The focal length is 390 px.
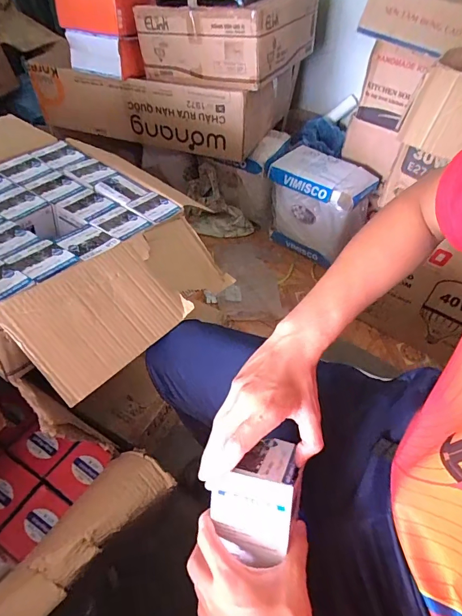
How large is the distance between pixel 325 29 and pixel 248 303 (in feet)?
5.387

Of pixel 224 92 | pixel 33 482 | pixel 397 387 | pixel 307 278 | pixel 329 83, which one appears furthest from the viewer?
pixel 329 83

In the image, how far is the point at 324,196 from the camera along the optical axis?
1.408 m

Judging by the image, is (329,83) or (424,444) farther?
(329,83)

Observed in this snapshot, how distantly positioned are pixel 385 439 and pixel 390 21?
138.1 cm

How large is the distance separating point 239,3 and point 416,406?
1.333 meters

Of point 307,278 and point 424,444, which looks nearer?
point 424,444

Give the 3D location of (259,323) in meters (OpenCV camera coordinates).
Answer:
(0.103, 0.054, 1.398)

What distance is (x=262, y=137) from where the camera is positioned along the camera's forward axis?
1594 mm

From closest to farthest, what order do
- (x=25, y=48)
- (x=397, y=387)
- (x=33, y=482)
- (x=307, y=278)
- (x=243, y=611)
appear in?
(x=243, y=611) → (x=397, y=387) → (x=33, y=482) → (x=307, y=278) → (x=25, y=48)

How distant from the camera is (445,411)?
1.154 ft

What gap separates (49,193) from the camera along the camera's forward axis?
2.495ft

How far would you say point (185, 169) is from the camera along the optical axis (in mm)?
1858

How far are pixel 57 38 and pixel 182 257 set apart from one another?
7.029 ft

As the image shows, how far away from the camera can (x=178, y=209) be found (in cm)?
81.4

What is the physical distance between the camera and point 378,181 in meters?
1.479

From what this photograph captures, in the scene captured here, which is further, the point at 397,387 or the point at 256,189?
the point at 256,189

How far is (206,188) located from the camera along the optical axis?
175.5 cm

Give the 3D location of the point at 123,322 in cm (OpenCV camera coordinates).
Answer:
(-17.0, 2.3, 61.8)

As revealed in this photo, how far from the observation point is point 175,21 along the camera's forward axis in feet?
4.288

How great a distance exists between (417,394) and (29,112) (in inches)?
85.41

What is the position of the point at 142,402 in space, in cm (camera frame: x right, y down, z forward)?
(-21.7, 23.2, 95.3)

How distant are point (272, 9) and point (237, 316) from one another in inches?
38.79
